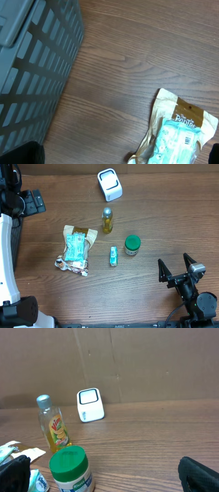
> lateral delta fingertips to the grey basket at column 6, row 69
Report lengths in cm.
left 9.6 cm
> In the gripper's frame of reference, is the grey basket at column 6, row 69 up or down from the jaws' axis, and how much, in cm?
up 2.6 cm
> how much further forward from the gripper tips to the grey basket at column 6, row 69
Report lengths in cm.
about 6.3 cm
